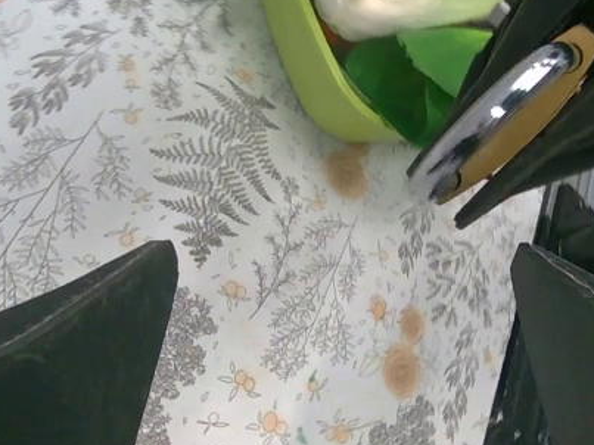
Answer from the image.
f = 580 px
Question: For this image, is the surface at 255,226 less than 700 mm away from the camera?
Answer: Yes.

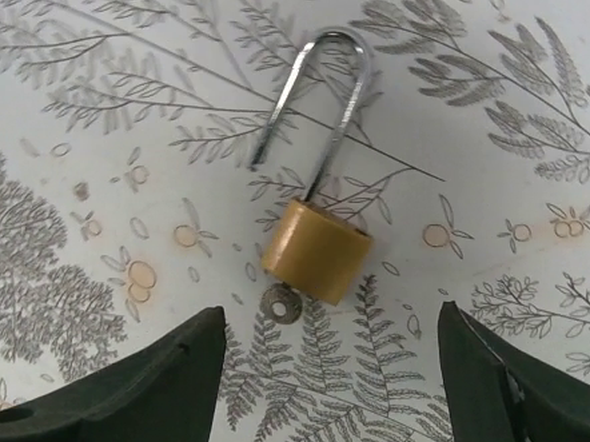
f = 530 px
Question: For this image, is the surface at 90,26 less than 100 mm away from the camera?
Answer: No.

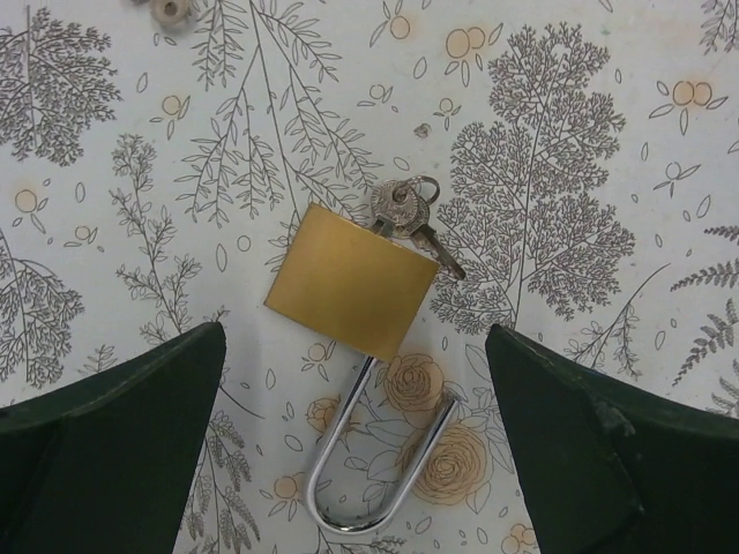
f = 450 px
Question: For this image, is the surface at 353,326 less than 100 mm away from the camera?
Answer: No.

